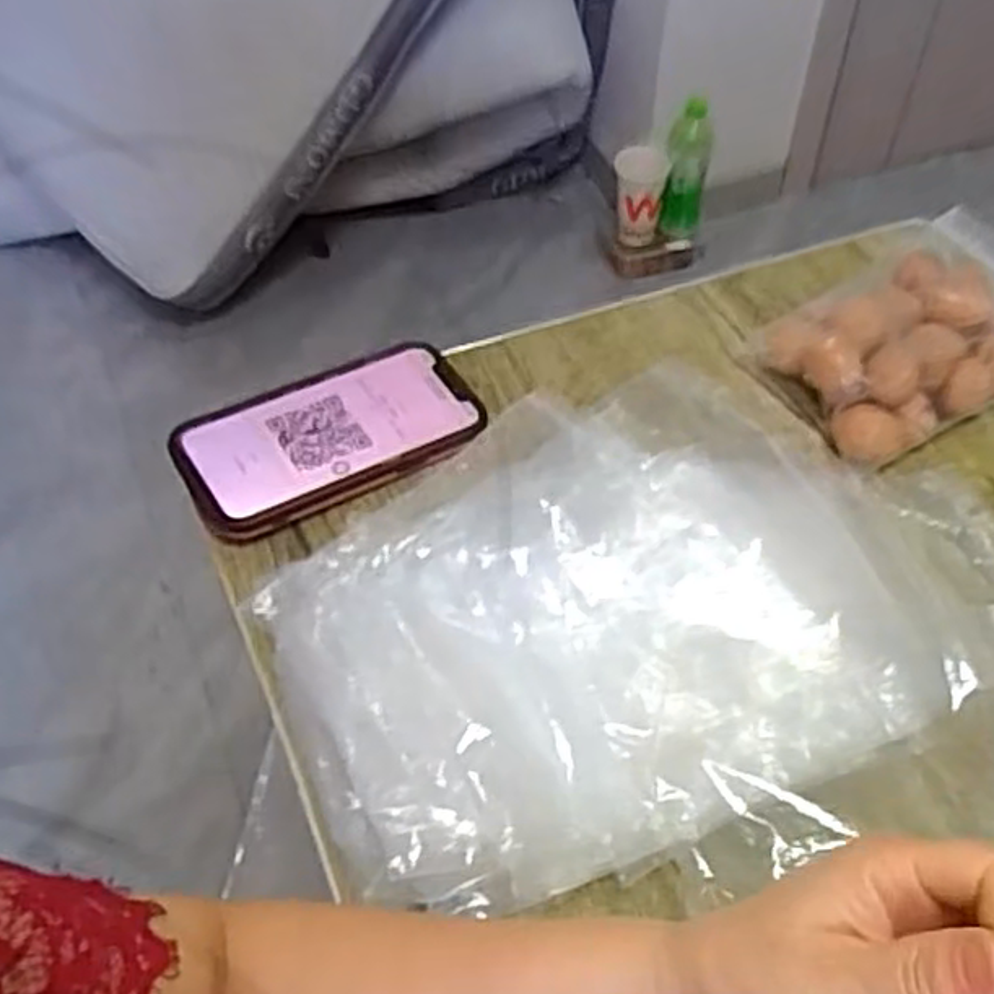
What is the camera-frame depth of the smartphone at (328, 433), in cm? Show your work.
Edge pixels: (191, 501), (463, 380)
True span across the view ~ 16.1 cm
Apparent span = sqrt((463 - 191)**2 + (501 - 380)**2) = 298 px
Focal length ~ 1060 px
Depth = focal length * true span / apparent span = 1060 * 16.1 / 298 = 57.3 cm
